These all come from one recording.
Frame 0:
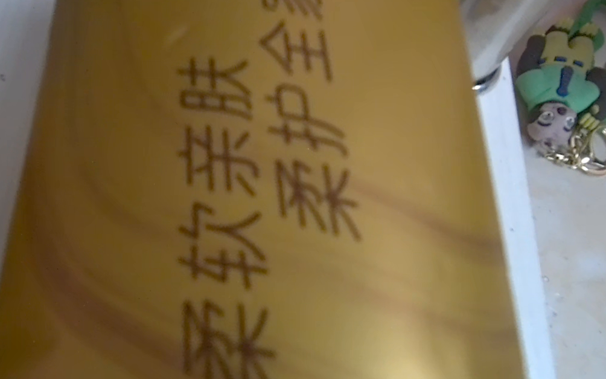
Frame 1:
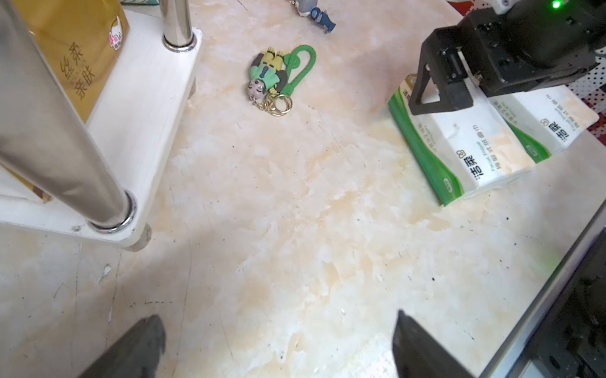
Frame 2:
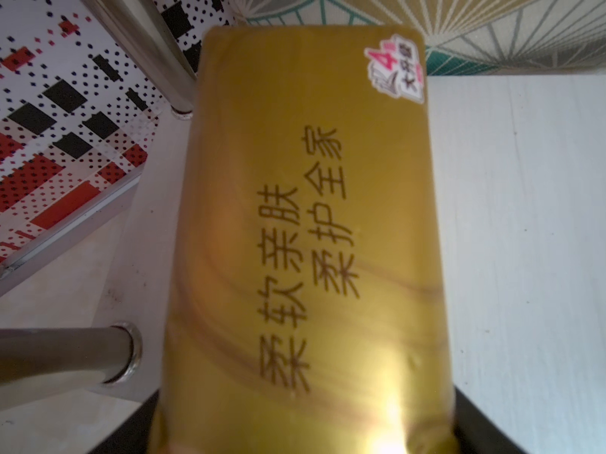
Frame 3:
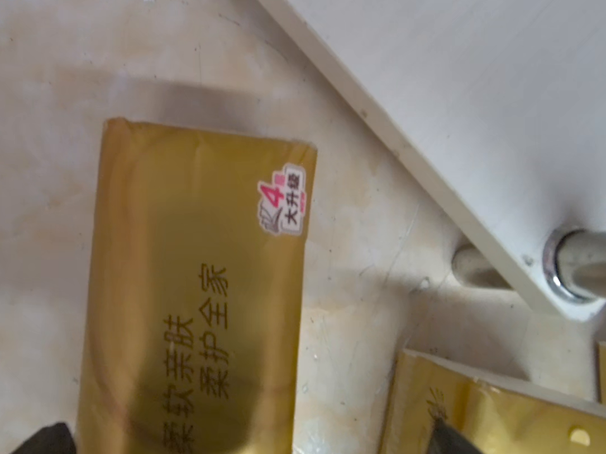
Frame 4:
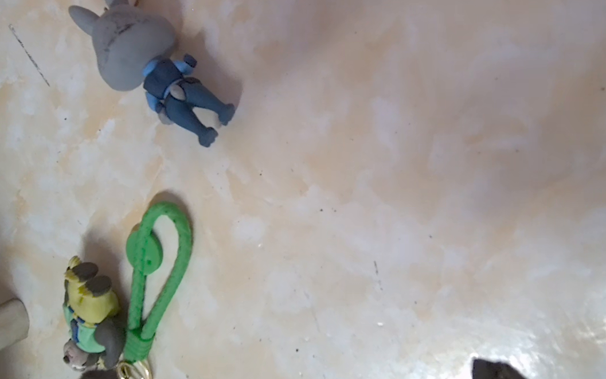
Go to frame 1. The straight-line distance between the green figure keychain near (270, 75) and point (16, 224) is 0.25 m.
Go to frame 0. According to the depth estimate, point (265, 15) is 0.06 m from the camera.
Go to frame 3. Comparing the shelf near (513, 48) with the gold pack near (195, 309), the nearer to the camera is the gold pack.
